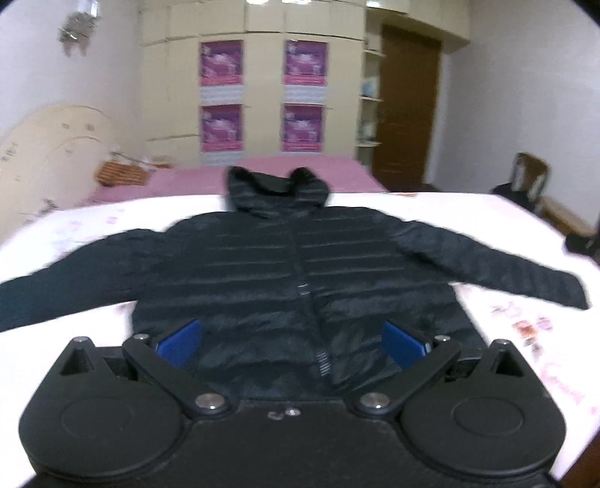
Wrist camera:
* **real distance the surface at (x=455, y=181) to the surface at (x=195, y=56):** 3.2 meters.
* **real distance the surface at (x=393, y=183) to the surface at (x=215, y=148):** 2.2 meters.
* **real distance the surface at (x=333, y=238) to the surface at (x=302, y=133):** 2.2 meters.
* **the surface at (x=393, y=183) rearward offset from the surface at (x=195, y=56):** 1.5 meters.
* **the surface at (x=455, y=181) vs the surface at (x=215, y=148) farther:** The surface at (x=455, y=181).
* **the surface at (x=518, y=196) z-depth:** 1.7 meters.
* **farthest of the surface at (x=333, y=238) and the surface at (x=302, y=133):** The surface at (x=302, y=133).
